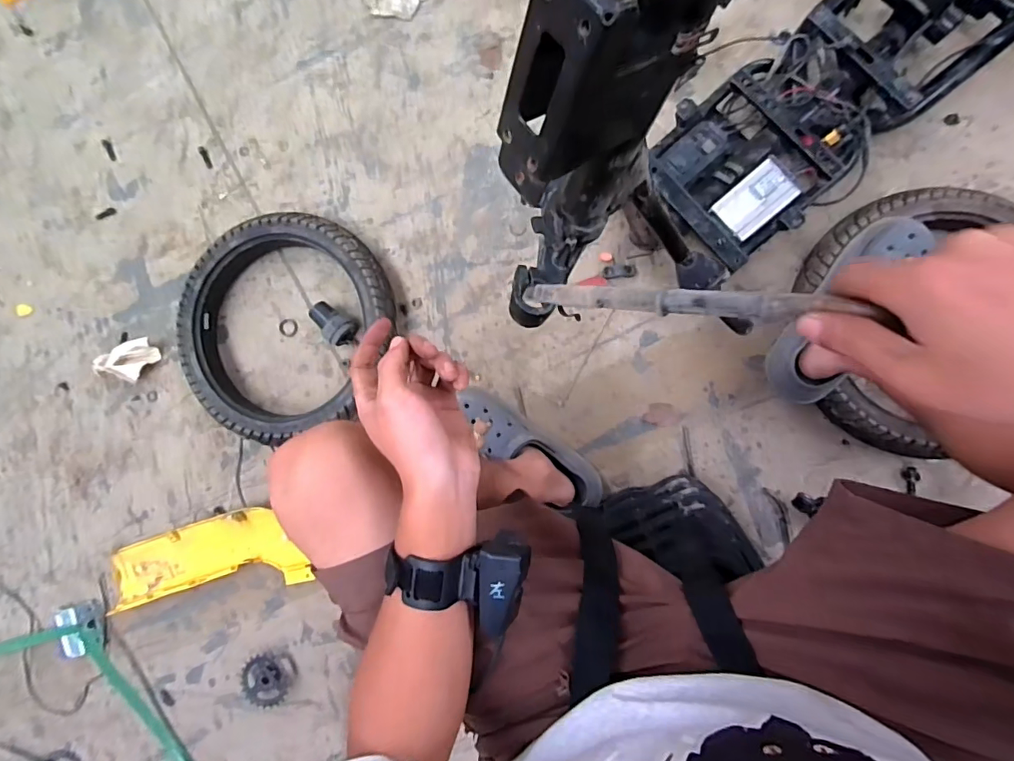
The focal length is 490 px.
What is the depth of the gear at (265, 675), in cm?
80.8
